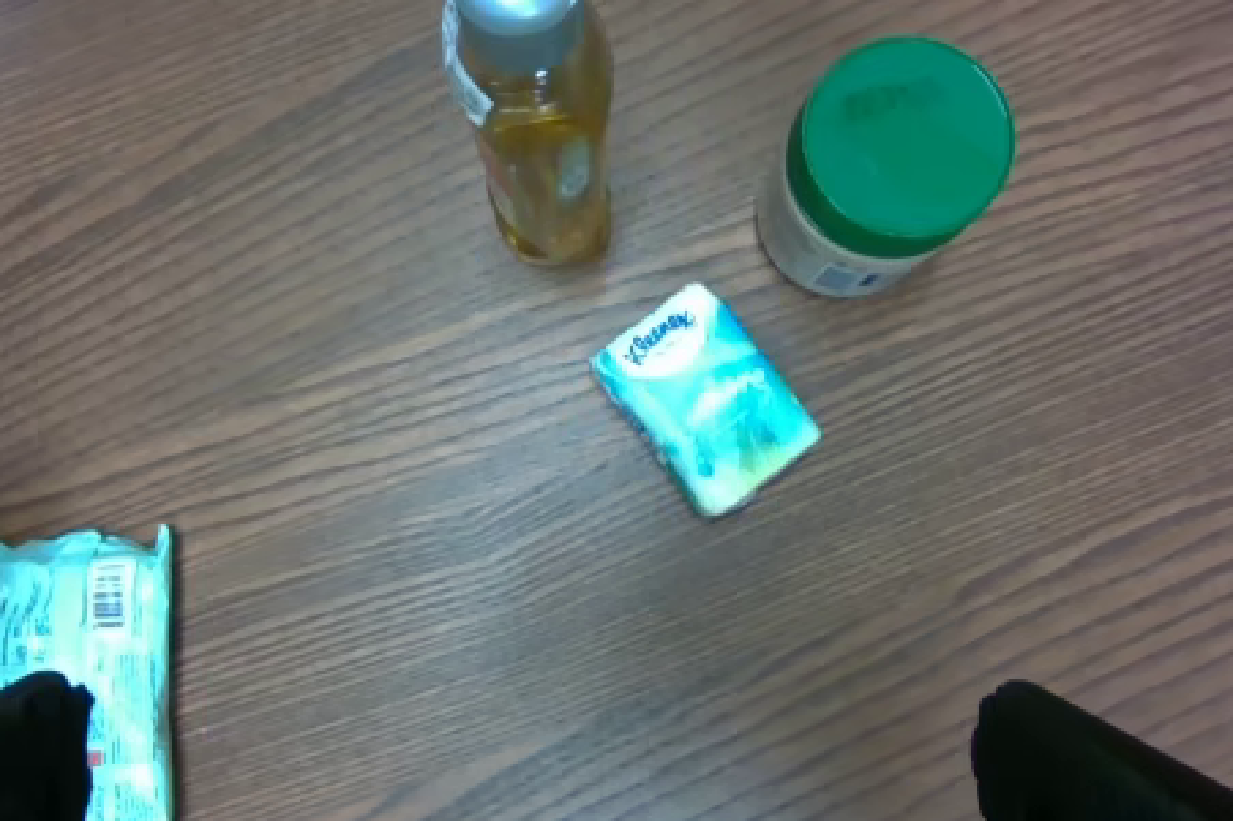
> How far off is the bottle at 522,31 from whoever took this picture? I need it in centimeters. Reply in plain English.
The estimated depth of the bottle at 522,31 from the camera is 20.3 centimeters.
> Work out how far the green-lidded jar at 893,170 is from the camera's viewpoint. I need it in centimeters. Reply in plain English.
The green-lidded jar at 893,170 is at a depth of 27.0 centimeters.
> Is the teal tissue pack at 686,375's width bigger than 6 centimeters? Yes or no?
yes
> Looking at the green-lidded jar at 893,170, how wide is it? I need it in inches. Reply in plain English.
The breadth of the green-lidded jar at 893,170 is about 2.4 inches.
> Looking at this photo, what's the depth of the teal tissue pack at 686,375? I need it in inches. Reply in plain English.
The teal tissue pack at 686,375 has a depth from the camera of 12.7 inches.
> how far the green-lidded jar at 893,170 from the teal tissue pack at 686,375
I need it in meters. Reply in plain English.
The distance from the green-lidded jar at 893,170 to the teal tissue pack at 686,375 is 0.098 meters.
